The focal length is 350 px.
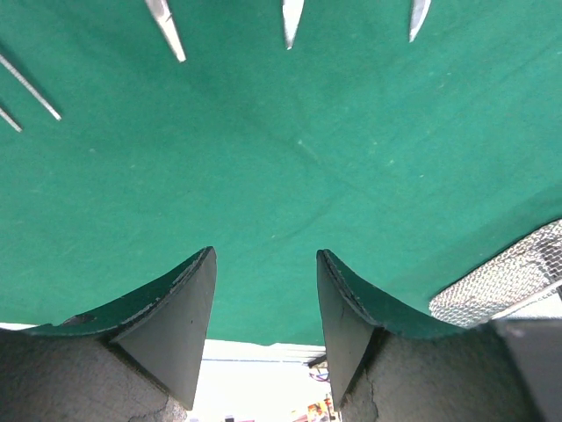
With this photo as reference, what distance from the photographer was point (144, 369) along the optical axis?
0.071 m

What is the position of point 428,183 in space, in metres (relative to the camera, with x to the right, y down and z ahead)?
(0.123, -0.026, 0.284)

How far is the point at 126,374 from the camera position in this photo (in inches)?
2.50

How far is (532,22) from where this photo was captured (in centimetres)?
18.6

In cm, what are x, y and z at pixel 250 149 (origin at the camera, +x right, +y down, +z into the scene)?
(-1.8, -4.0, 21.4)

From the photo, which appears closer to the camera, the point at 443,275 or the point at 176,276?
the point at 176,276

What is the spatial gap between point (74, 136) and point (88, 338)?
16.1 centimetres

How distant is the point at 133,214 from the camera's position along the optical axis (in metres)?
0.235

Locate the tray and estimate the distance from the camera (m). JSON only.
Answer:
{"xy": [509, 281], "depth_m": 0.430}

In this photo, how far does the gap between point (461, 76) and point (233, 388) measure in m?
0.685

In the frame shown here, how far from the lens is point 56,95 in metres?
0.160

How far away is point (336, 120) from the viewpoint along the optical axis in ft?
0.690

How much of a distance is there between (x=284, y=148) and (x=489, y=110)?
144mm

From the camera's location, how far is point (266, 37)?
16.2 centimetres

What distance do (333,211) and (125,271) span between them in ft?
0.588

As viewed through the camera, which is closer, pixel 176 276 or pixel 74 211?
pixel 176 276

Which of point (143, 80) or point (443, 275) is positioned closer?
point (143, 80)

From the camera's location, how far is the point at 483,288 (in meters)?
0.459
